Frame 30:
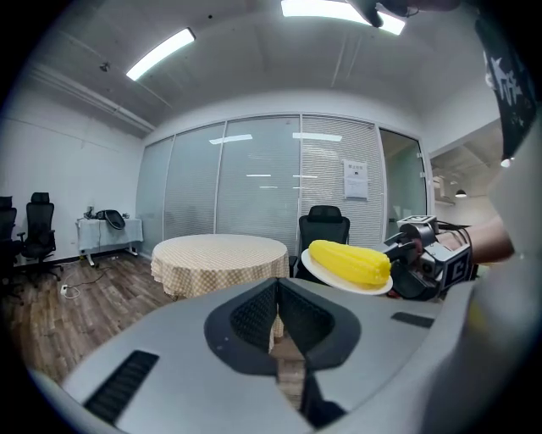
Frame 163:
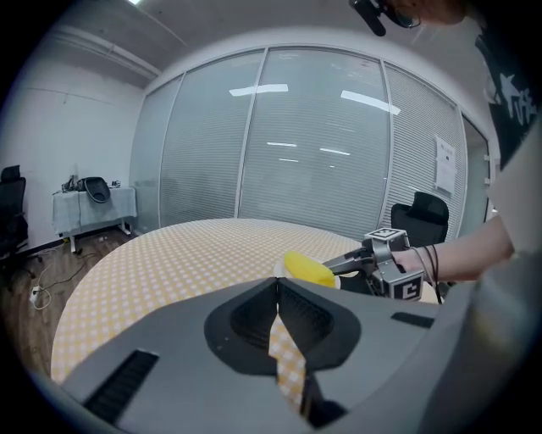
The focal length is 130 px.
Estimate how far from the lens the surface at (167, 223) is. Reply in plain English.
4 ft.
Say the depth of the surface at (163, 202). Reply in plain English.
Close to 4 ft.
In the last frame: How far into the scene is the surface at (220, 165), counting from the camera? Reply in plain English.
3 ft from the camera.
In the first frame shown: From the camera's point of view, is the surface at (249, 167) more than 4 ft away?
yes
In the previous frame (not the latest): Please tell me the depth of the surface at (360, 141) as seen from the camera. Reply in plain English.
Around 4 ft.
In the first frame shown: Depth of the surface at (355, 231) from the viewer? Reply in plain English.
4 ft or so.
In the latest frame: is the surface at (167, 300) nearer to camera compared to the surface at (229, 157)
yes
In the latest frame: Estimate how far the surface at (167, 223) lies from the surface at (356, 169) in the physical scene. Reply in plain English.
Somewhere around 6 ft.
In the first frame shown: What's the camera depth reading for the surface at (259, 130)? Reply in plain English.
About 5 ft from the camera.
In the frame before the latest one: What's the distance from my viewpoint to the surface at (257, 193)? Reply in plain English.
It's roughly 5 ft from the lens.
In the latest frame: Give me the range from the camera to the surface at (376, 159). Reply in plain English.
The camera is 2 ft from the surface at (376, 159).
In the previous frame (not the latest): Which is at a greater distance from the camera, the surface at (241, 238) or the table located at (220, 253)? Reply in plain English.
That would be the surface at (241, 238).
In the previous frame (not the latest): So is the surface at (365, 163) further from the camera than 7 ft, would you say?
no
